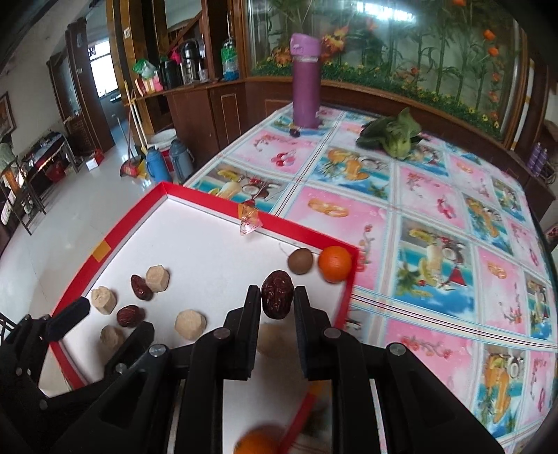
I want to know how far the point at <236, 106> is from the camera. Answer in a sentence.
The range from the camera to the point at <236, 106> is 124.3 cm.
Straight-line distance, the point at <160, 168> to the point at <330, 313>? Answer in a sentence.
Measured point to point, the point at <160, 168> and the point at <330, 313> are 165.8 cm apart.
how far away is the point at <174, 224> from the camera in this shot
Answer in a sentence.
In camera coordinates, the point at <174, 224> has a depth of 24.4 cm.
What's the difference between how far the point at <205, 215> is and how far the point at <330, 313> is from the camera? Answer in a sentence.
In this image, the point at <205, 215> is behind the point at <330, 313> by roughly 7.2 cm.
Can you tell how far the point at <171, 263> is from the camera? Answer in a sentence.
The camera sees the point at <171, 263> at a depth of 20.9 cm.
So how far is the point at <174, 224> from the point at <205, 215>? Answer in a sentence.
The point at <205, 215> lies at a distance from the point at <174, 224> of about 4.2 cm.
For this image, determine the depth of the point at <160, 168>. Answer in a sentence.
The estimated depth of the point at <160, 168> from the camera is 141.8 cm.
